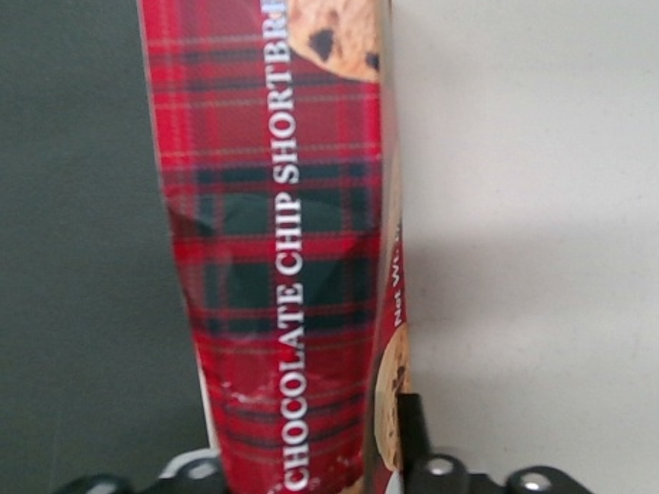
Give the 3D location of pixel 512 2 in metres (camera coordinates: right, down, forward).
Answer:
(0.057, -0.077, 0.168)

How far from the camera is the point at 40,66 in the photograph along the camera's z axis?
0.186 meters

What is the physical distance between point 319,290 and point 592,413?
149 mm

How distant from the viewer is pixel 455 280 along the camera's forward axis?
18.7cm

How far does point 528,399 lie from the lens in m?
0.194

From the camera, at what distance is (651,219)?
0.584ft

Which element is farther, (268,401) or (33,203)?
(33,203)

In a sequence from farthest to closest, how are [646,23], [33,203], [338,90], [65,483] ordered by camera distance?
[65,483]
[33,203]
[646,23]
[338,90]

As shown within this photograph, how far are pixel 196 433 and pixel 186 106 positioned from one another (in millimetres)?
153

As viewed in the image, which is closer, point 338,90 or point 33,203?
point 338,90

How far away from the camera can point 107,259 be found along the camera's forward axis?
19.8 centimetres

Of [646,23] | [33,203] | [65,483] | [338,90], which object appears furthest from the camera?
[65,483]

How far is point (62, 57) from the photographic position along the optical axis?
7.28 inches

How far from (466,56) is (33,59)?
0.461ft

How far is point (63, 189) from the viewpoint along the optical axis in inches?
7.63

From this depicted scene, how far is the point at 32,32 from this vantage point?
184 millimetres

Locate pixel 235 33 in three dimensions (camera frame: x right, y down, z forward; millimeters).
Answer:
(-14, -33, 85)

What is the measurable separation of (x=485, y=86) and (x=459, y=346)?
8.8 cm

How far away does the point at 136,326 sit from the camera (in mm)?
202

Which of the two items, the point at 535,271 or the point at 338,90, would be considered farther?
the point at 535,271

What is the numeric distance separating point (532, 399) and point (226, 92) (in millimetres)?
159

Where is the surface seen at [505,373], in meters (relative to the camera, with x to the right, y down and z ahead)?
(0.062, 0.045, 0.192)

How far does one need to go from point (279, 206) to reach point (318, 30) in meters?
0.028
